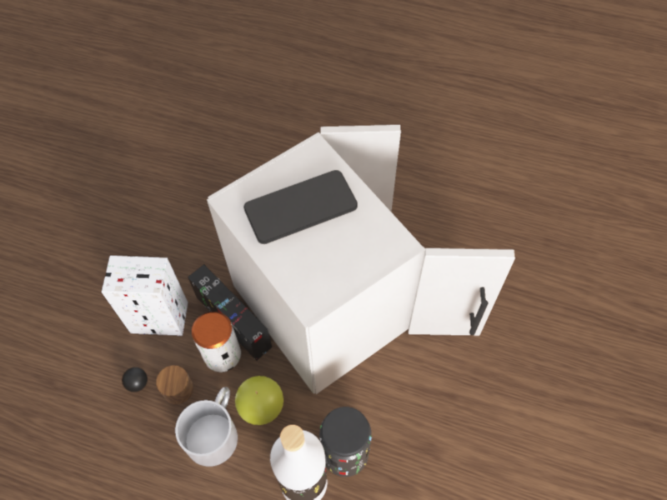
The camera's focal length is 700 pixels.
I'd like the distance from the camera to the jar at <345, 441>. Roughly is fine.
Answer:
1023 millimeters
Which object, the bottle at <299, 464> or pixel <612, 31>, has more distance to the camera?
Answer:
pixel <612, 31>
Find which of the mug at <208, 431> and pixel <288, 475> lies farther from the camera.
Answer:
the mug at <208, 431>
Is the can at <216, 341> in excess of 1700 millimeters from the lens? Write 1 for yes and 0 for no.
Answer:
0
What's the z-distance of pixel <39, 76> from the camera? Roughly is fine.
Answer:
1571 millimeters
